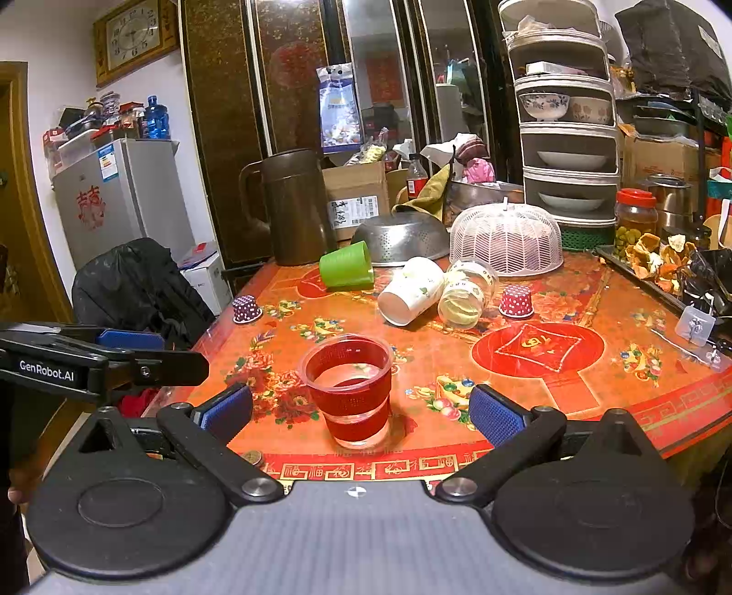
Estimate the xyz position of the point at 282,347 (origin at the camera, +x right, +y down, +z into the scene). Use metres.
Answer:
(-0.106, 0.056, 0.451)

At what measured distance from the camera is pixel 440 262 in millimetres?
657

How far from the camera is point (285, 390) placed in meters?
0.366

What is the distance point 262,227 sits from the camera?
77.2 centimetres

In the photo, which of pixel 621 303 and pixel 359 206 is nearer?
pixel 621 303

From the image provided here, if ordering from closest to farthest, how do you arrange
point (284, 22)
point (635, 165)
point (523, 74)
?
1. point (523, 74)
2. point (635, 165)
3. point (284, 22)

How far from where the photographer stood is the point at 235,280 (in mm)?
1478

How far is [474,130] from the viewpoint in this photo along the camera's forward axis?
1.230m

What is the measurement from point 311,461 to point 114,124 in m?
1.732

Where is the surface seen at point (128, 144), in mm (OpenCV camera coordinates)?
(-1066, -741, 1162)

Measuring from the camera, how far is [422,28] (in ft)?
3.376

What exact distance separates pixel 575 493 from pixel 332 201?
878mm

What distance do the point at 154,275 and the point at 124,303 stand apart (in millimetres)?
158

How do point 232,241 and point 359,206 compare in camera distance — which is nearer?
point 359,206

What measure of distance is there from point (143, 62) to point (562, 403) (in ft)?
8.251

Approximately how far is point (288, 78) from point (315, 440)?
1.340 metres

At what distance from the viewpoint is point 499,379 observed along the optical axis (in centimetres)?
32.7

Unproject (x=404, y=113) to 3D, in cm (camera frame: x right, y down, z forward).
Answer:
(17.2, -77.3, 120.4)

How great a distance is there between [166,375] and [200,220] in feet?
6.505

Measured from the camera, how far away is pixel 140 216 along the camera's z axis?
1.281 m

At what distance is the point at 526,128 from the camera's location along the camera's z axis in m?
0.605

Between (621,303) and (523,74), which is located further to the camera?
(523,74)

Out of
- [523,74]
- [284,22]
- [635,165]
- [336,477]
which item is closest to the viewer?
[336,477]
